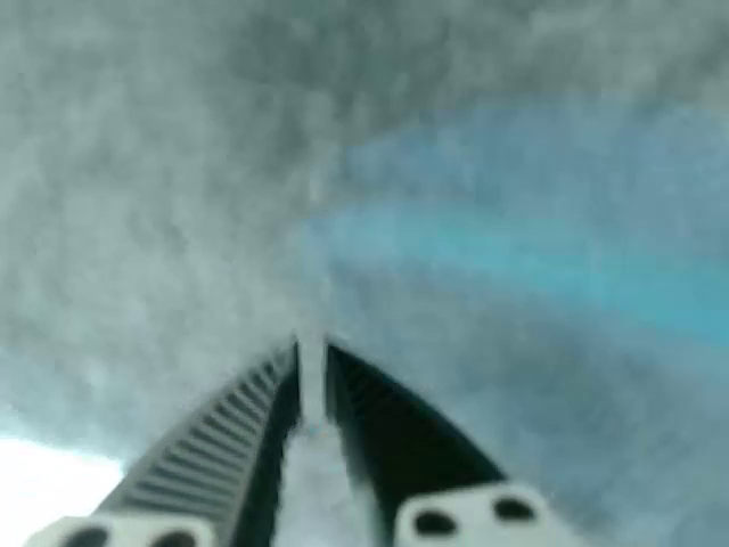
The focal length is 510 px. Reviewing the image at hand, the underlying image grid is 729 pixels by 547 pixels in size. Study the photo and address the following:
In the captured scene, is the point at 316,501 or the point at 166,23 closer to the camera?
the point at 166,23

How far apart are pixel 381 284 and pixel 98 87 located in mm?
109

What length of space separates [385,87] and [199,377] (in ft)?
0.400

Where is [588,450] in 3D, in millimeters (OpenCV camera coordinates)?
(88, 68, 203)

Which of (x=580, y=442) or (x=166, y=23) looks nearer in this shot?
(x=166, y=23)

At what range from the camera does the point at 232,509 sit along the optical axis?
76mm

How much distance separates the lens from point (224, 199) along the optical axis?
0.558 feet

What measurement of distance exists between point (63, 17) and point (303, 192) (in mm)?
88

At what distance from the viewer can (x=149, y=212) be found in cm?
17.2

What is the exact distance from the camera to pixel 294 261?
176mm

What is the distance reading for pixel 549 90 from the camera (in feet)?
0.518

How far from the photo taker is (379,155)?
16.5 centimetres

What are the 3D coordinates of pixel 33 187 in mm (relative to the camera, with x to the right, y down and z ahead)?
(-109, -29, 170)

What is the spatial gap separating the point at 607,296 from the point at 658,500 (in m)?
0.097

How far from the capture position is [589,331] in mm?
185

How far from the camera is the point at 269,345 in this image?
0.187 metres

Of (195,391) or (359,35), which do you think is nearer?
(359,35)

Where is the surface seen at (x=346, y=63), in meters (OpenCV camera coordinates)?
(-0.005, -0.065, 0.157)

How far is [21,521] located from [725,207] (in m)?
0.298

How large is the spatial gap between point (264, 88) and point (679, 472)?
0.700 ft

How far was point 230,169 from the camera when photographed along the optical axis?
16.7cm
